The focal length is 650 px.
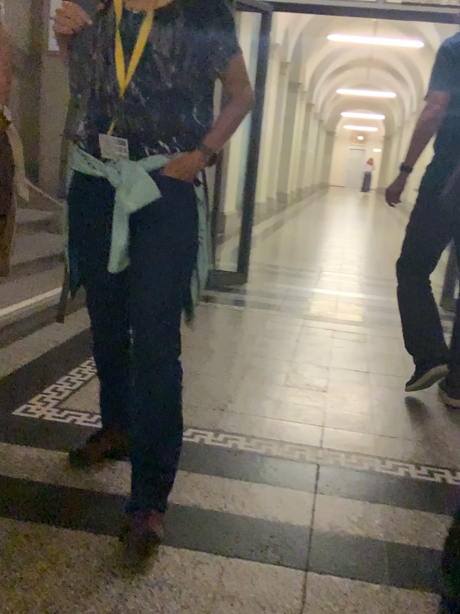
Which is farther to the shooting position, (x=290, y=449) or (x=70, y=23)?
(x=290, y=449)

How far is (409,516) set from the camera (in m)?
1.89

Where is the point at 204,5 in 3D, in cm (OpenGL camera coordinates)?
(-6, 74, -161)

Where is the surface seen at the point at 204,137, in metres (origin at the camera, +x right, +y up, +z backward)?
(-0.07, 0.46, -1.75)

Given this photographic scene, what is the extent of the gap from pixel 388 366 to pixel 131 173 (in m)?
2.13

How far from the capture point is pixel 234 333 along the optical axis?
3736 mm

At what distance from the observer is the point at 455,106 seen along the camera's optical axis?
8.35 feet

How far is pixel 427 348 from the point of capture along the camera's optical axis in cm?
279

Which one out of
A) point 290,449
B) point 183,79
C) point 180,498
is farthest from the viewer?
point 290,449

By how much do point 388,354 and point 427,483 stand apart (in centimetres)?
151

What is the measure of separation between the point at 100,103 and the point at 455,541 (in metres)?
1.32

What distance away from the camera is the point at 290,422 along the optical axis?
2.53m

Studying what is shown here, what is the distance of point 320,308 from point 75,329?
184 cm

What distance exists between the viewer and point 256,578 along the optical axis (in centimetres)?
155

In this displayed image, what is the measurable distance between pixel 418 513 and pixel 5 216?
144cm

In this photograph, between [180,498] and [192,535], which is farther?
[180,498]

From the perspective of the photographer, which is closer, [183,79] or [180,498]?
[183,79]

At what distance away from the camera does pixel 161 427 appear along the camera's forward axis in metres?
1.73

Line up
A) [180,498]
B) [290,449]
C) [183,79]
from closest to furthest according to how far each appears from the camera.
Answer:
[183,79] → [180,498] → [290,449]

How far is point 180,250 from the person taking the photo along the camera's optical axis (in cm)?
170

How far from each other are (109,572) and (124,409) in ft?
2.06

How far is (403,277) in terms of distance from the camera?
2875mm

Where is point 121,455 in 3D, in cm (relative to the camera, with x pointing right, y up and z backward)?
(-34, -47, -208)
